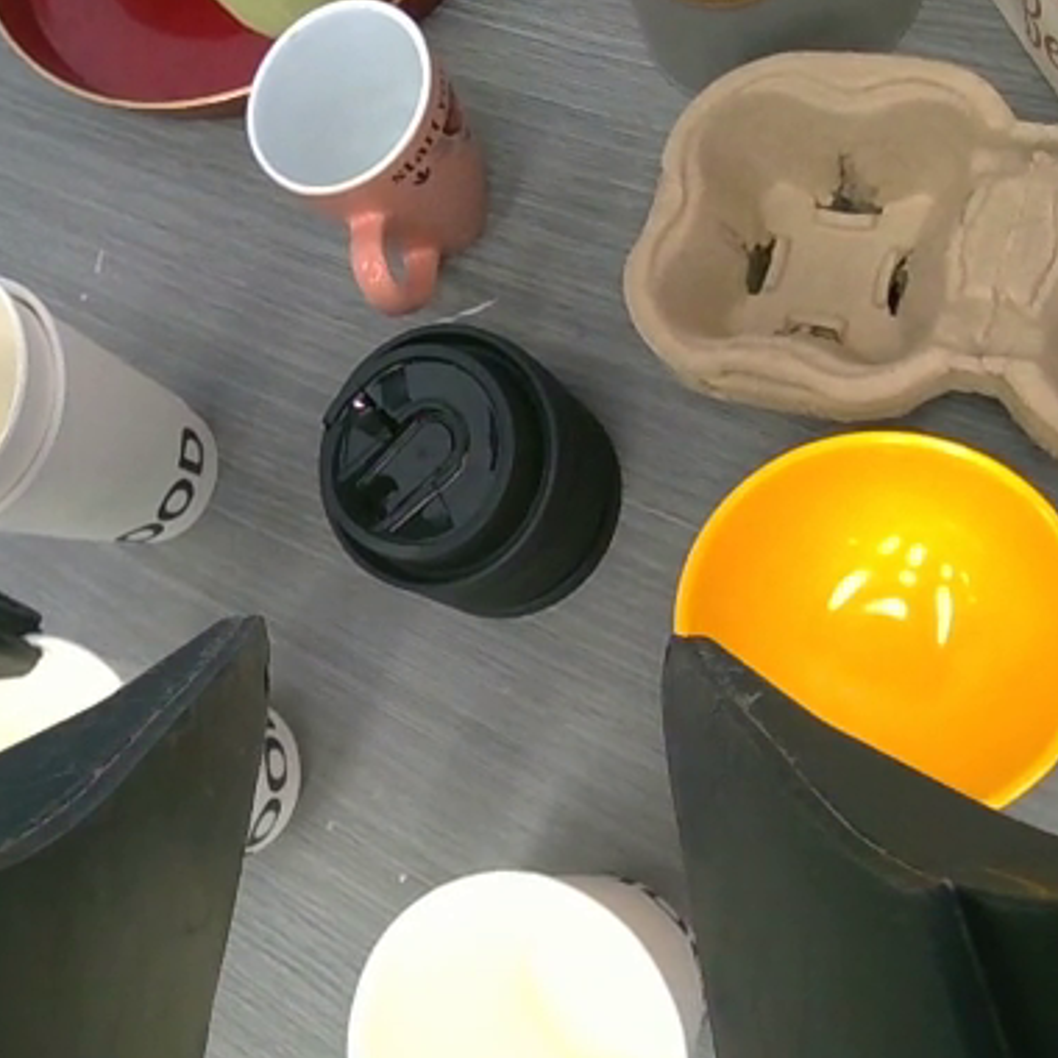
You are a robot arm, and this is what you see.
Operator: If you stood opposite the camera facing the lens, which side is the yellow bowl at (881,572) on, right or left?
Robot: left
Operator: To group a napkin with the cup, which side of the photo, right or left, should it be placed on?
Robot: left
